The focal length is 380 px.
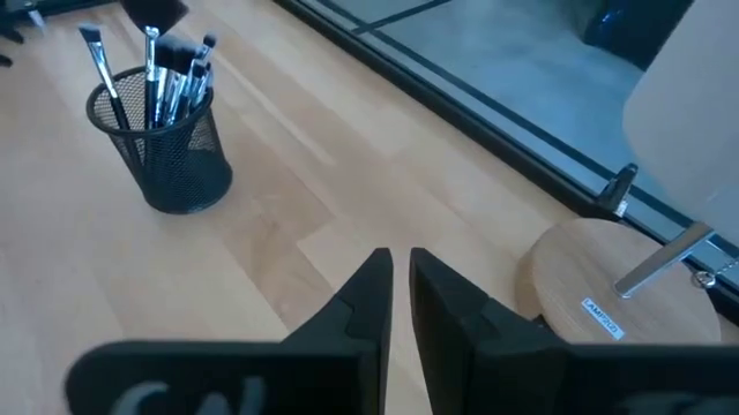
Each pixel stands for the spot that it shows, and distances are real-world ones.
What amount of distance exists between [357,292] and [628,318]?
0.30 m

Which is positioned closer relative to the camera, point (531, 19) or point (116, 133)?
point (116, 133)

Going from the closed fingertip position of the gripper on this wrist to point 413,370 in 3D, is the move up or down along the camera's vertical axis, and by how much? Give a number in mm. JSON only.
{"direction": "down", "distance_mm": 107}

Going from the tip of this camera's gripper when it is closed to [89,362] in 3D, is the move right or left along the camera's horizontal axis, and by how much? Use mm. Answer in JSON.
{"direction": "left", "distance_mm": 35}

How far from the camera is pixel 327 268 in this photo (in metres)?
0.33

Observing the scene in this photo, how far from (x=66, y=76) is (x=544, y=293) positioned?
599 mm

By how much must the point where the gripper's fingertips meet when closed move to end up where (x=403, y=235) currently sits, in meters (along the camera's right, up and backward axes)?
(0.023, -0.010, -0.247)

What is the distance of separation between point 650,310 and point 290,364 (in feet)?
1.16

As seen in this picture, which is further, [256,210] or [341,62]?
[341,62]

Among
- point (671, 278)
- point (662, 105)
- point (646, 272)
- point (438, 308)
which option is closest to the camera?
point (438, 308)

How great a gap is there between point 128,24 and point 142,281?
45.3cm

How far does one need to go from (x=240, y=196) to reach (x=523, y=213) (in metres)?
0.29

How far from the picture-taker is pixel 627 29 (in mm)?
2449

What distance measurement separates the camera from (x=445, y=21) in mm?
2665

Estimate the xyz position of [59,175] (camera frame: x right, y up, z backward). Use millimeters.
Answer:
(-308, 30, -369)

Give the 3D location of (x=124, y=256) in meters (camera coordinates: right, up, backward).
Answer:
(-0.210, -0.044, -0.319)

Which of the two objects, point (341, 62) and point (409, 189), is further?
point (341, 62)

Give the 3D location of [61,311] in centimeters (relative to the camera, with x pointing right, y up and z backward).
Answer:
(-23.7, -8.2, -28.6)

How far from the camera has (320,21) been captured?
0.57 metres

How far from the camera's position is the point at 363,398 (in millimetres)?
36

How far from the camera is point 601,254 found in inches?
12.65

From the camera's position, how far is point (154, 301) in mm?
297

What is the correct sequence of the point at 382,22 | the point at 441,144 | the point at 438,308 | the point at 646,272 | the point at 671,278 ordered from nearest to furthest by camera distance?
the point at 438,308 < the point at 646,272 < the point at 671,278 < the point at 441,144 < the point at 382,22

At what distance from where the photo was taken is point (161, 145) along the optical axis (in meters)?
0.28

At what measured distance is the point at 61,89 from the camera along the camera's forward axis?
1.486ft

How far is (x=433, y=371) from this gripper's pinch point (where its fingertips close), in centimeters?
3.3

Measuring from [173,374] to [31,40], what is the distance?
69.9cm
